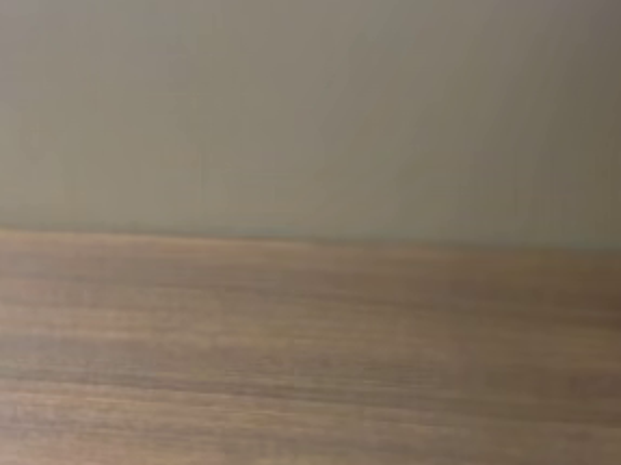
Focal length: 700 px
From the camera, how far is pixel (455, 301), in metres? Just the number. 0.539
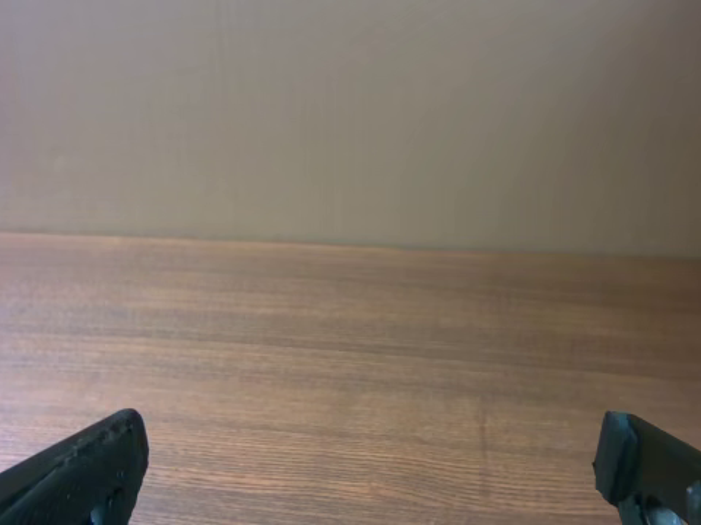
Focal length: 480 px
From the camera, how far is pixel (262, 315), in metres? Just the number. 0.484
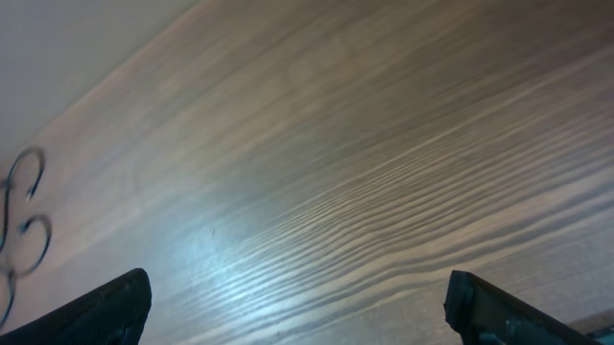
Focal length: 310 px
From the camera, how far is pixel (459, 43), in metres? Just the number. 0.388
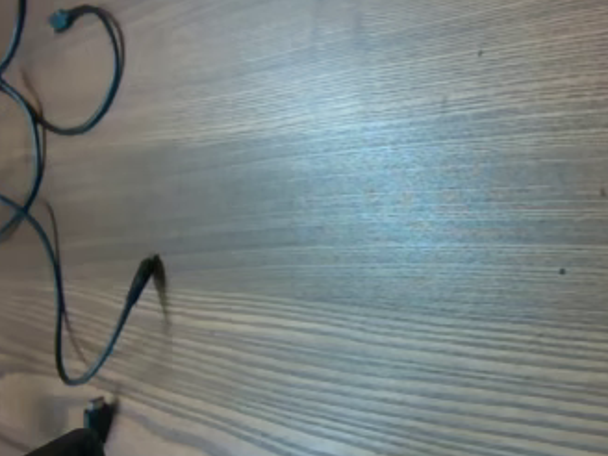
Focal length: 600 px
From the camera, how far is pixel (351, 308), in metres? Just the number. 0.406
